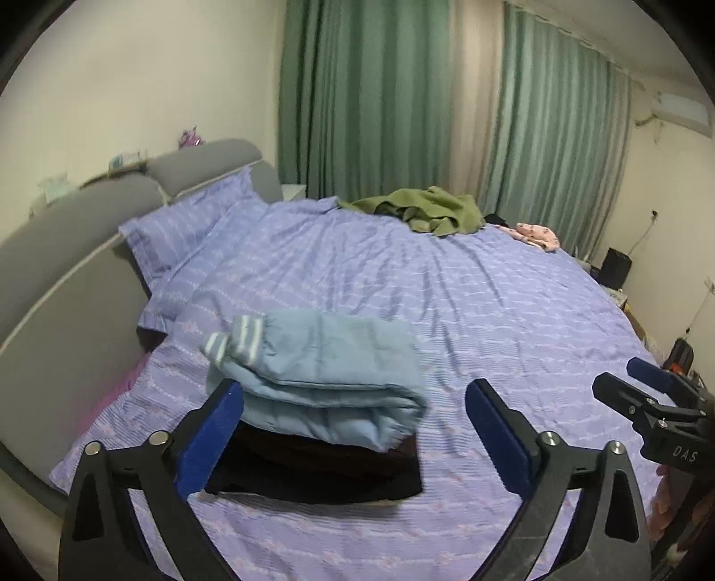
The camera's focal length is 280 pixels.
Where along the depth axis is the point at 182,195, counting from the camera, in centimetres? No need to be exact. 79
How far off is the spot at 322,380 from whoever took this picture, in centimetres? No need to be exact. 29
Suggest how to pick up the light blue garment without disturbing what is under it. Grip its folded layers together and lift gently straight up, so that it stays folded and the dark fabric beneath is left in place.
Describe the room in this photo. It is a bedroom with pale walls, a large bed and long curtains.
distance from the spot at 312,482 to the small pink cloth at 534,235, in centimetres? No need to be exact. 172
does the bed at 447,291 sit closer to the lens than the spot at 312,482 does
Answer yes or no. No
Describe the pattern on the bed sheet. The purple sheet has lighter, wavy stripes running across it.
